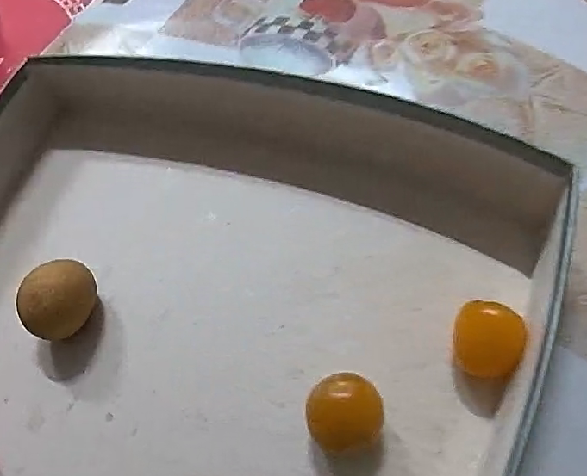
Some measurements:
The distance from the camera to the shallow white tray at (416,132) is 16.5 centimetres.
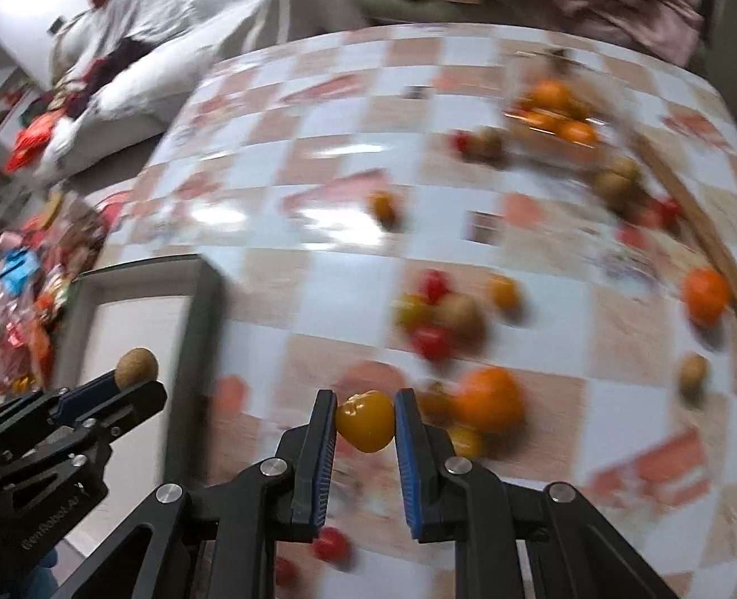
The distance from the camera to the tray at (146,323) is 27.8 centimetres.
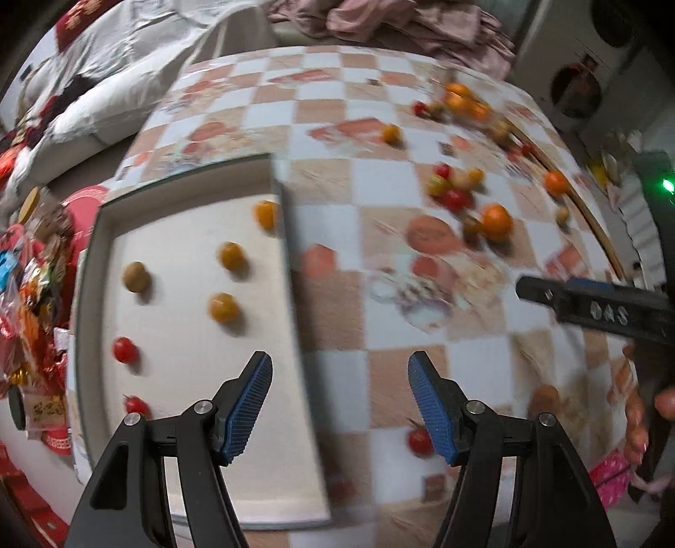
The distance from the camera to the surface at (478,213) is 23.9 centimetres.
